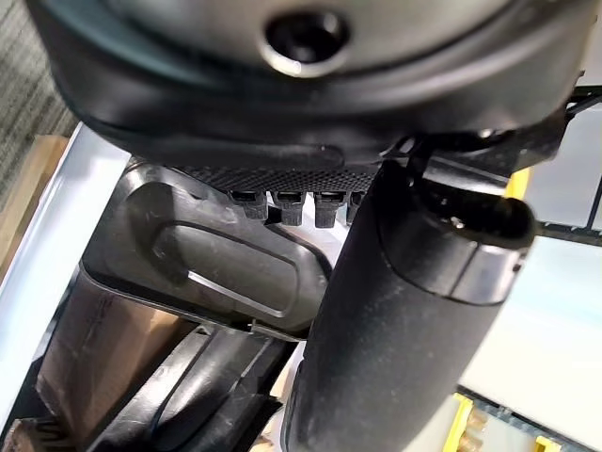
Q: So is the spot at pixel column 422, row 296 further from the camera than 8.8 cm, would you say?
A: No
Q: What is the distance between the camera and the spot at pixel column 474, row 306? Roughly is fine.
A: 6 cm
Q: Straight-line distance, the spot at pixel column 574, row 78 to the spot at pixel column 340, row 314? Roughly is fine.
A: 7 cm
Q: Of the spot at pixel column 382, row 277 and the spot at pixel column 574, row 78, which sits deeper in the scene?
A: The spot at pixel column 382, row 277
